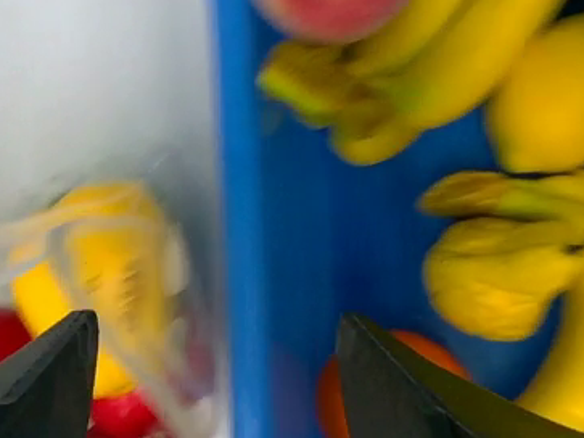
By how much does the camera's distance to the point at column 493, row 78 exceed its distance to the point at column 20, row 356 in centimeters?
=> Roughly 21.4 cm
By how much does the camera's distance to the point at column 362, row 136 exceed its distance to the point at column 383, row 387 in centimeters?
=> Roughly 20.6 cm
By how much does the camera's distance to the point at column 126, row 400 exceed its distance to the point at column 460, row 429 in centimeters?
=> Roughly 21.4 cm
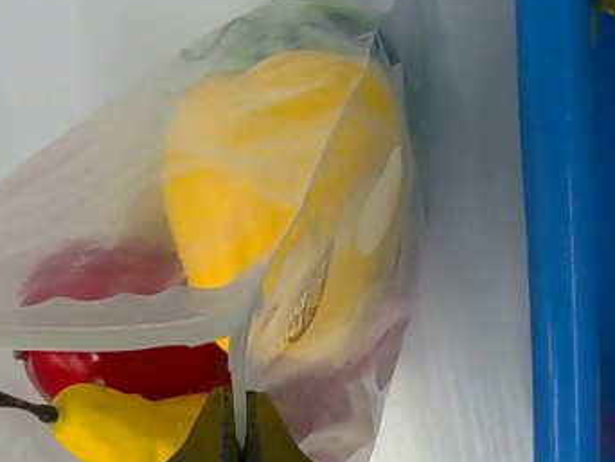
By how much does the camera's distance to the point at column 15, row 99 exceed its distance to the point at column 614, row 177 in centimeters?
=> Roughly 11.6 cm
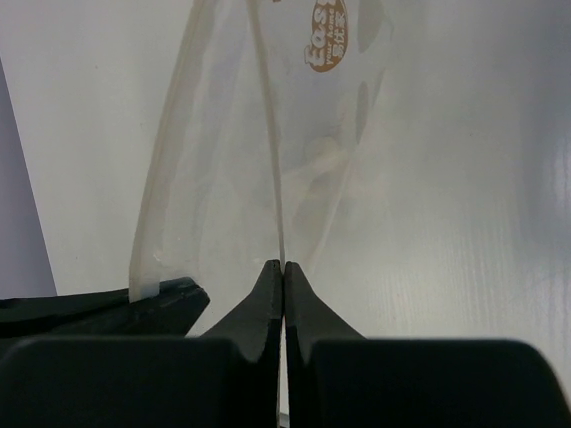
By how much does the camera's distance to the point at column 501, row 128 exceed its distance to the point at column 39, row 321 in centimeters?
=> Roughly 11.9 cm
